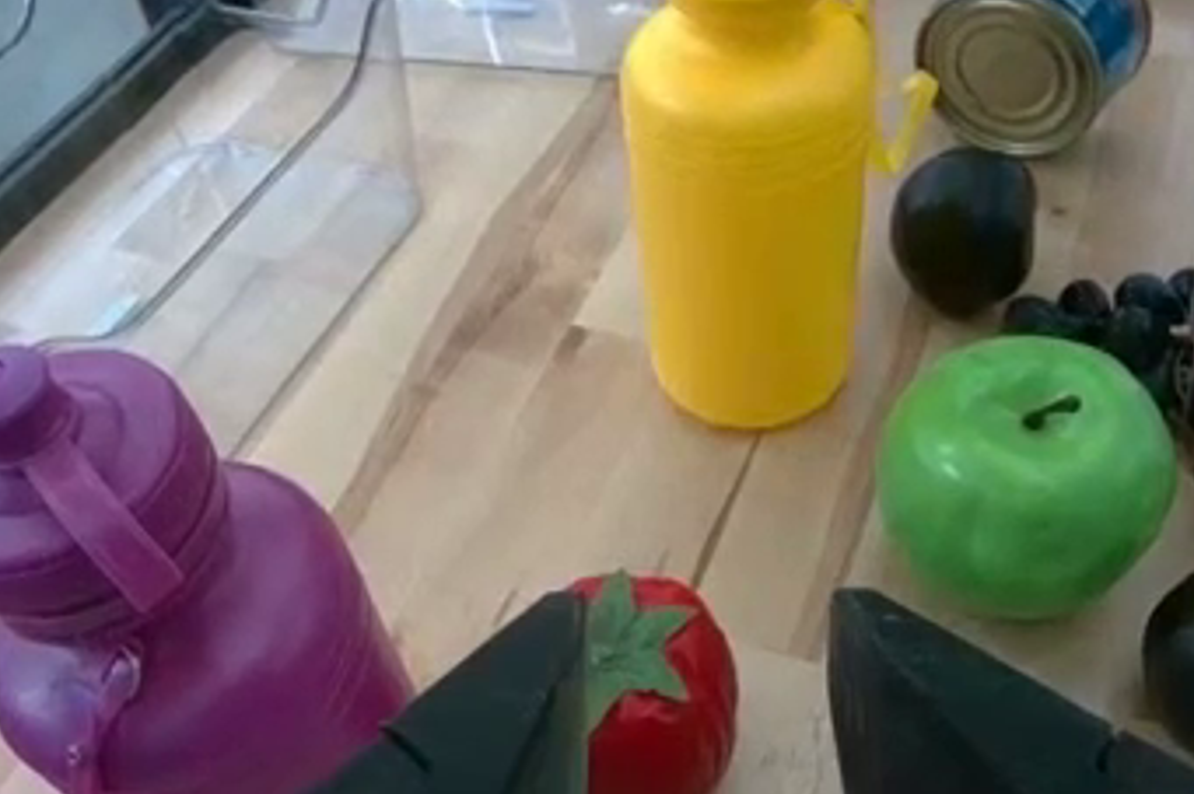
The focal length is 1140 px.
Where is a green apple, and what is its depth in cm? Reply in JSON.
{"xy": [1020, 477], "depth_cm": 29.8}
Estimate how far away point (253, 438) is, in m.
0.424
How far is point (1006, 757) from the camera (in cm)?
7.2
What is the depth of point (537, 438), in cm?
41.0
